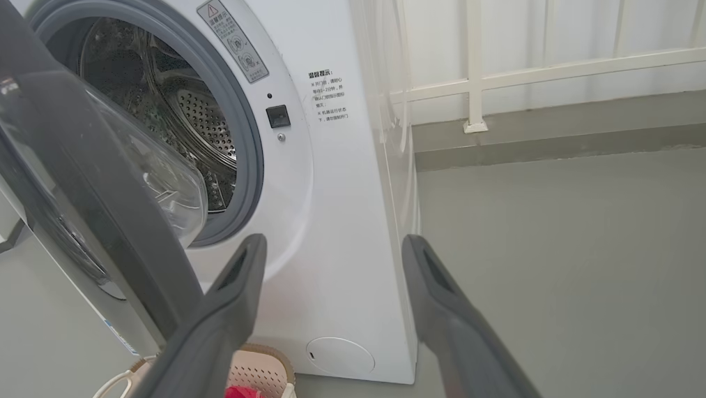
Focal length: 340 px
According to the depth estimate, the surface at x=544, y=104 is 42.9 inches from the camera.
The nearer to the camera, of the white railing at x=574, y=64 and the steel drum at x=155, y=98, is the steel drum.
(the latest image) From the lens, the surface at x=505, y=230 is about 31.4 inches away.
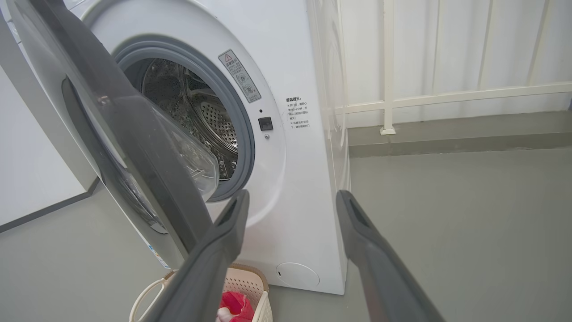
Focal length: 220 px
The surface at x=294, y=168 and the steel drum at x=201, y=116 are 18.2 inches apart.
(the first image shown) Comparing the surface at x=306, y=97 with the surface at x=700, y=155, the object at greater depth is the surface at x=700, y=155.
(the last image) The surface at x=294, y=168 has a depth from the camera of 13.8 inches.
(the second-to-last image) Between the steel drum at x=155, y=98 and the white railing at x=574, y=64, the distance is 40.8 inches.
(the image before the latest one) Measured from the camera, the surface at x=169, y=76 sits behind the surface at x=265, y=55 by 13.3 inches.
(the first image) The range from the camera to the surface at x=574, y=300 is 23.8 inches.
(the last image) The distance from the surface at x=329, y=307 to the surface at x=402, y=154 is 30.1 inches.
